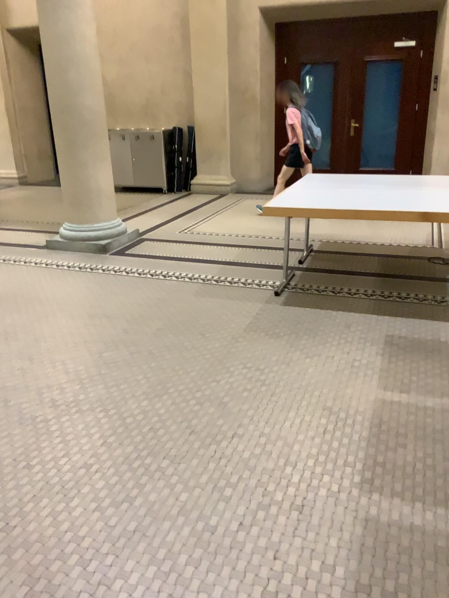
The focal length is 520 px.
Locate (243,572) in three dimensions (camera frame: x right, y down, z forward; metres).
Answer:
(0.06, 0.90, 1.73)

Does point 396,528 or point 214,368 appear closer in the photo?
point 396,528

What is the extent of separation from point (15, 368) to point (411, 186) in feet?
10.5

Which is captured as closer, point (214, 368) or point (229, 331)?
point (214, 368)

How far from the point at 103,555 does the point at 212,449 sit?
2.18 ft

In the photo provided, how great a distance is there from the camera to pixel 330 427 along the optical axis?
2457mm

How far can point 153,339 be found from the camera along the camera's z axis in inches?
135

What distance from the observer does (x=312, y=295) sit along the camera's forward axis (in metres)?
4.06

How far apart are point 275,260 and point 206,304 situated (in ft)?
3.81

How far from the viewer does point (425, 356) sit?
308cm

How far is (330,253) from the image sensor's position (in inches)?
193

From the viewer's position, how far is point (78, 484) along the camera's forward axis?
7.05 feet

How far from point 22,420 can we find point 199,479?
1008mm

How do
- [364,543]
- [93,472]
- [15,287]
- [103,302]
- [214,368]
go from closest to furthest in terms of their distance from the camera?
[364,543]
[93,472]
[214,368]
[103,302]
[15,287]

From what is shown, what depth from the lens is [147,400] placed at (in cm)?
273

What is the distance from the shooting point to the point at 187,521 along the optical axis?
1.94m

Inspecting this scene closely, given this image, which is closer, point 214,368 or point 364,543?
point 364,543

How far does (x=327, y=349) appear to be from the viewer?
323 centimetres

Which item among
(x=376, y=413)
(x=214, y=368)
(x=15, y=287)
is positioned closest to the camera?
(x=376, y=413)

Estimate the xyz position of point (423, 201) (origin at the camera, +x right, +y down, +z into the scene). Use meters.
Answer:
(1.43, -0.70, 3.72)

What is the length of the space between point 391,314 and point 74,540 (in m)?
2.59

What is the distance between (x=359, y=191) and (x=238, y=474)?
8.62ft

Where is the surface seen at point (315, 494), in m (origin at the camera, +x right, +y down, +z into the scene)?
(0.35, 0.76, 2.05)
